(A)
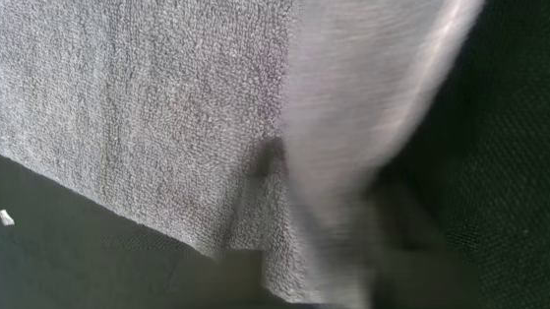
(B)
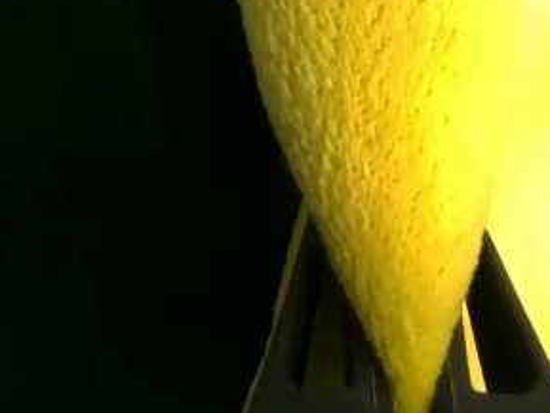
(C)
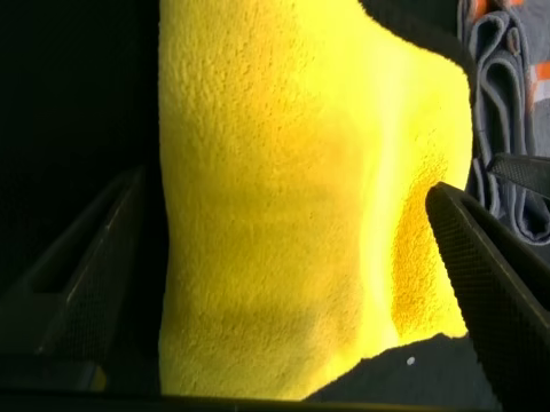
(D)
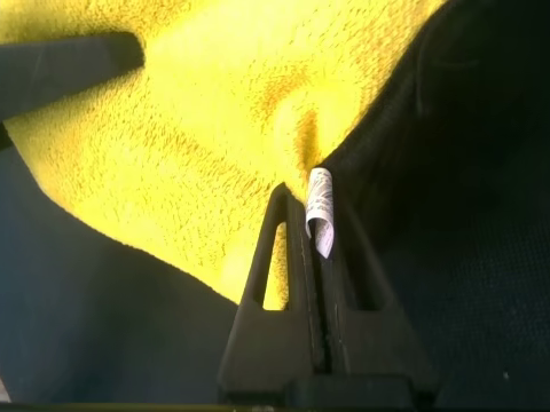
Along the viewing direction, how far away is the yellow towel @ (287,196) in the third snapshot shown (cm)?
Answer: 11.6 centimeters
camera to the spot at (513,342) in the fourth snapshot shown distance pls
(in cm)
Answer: 14.0 centimeters
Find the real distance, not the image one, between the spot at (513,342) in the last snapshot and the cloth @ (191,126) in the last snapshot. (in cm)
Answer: 14.7 centimeters
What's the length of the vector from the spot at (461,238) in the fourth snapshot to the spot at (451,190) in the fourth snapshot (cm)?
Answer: 2.1 centimeters
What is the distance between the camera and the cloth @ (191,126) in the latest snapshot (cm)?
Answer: 13.7 centimeters
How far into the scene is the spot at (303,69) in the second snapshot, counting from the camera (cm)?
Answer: 7.9 centimeters
